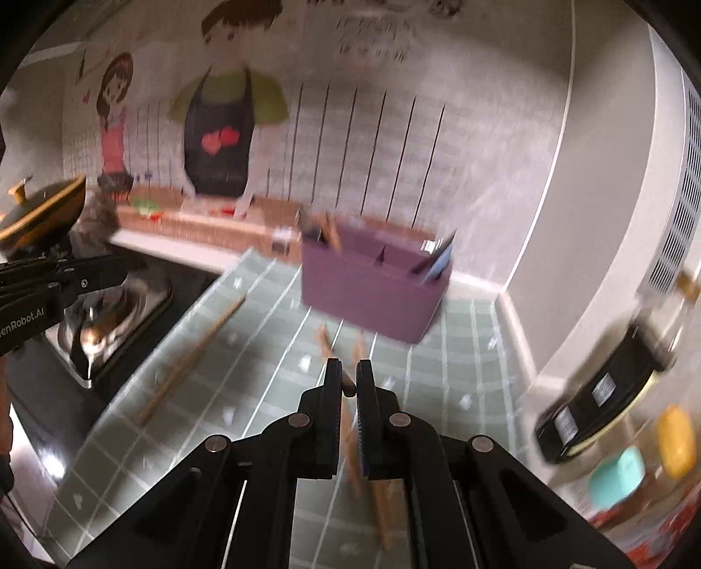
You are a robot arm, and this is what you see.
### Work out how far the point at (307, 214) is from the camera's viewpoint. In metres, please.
0.327 m

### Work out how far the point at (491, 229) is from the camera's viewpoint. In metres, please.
0.362 m

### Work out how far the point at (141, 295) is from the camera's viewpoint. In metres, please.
0.329 m

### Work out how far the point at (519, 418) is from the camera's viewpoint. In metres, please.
0.244 m

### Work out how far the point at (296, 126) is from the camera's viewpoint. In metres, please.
0.338 m

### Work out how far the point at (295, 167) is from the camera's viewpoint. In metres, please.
0.377 m

